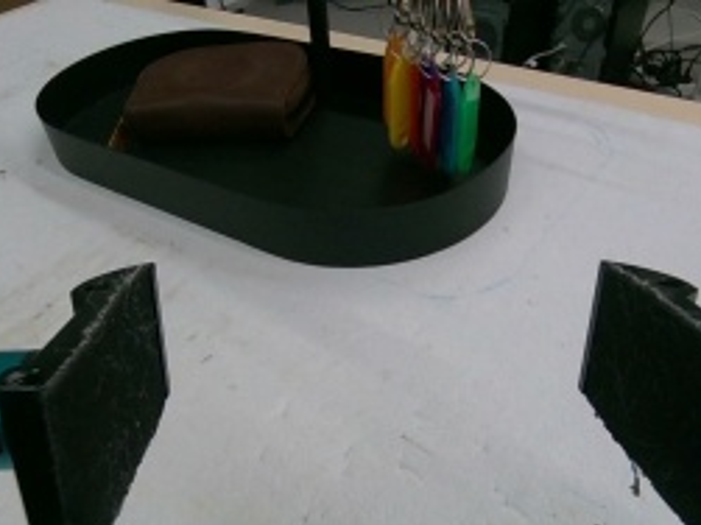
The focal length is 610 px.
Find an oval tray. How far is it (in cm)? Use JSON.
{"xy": [364, 216], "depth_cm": 24.9}
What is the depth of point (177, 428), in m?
0.21
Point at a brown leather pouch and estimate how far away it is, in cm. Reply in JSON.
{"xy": [224, 90], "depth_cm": 34.8}
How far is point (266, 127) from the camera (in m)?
0.35
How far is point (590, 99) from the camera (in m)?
0.37
